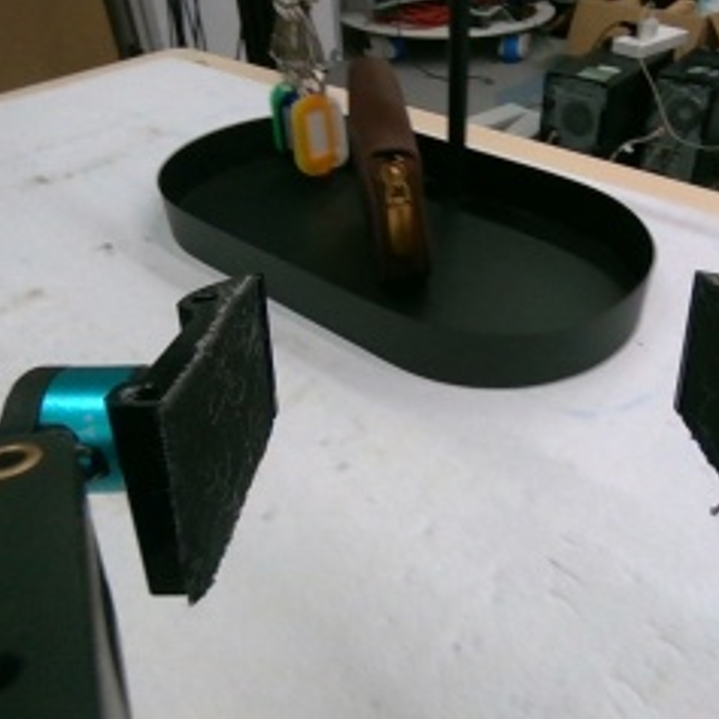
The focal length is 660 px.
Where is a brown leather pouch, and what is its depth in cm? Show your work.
Position in the image: (383, 138)
Edges: (360, 177), (419, 164)
Apparent size = √((419 − 360)² + (177 − 164)²) = 60 px
True size ≈ 2.7 cm
Depth = focal length × true size / apparent size = 660 × 2.7 / 60 = 29.7 cm
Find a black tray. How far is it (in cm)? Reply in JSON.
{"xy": [520, 313], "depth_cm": 32.0}
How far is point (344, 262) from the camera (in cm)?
35.9
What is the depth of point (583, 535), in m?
0.22
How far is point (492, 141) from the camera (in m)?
0.52
